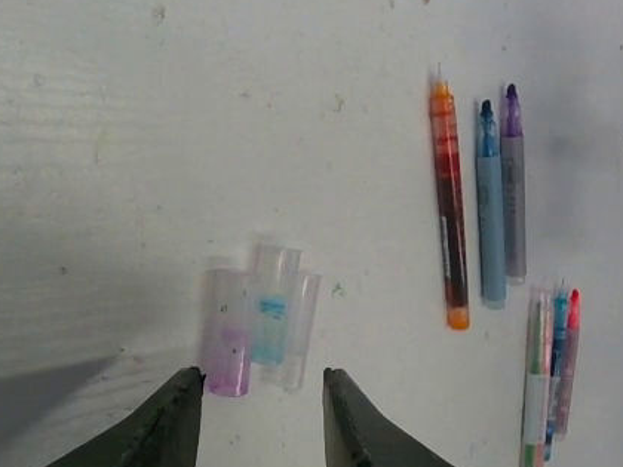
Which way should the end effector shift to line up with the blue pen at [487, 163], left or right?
I'd say right.
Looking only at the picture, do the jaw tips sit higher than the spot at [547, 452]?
Yep.
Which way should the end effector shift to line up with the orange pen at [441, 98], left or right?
I'd say right.
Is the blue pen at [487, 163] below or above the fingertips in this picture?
The blue pen at [487, 163] appears above the fingertips in the picture.
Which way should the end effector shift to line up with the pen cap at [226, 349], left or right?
I'd say left.
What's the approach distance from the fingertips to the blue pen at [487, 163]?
Looks like 14.4 cm.
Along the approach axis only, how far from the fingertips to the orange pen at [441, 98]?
Roughly 13.7 cm ahead of the tips.
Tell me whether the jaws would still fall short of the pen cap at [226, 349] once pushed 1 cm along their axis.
yep
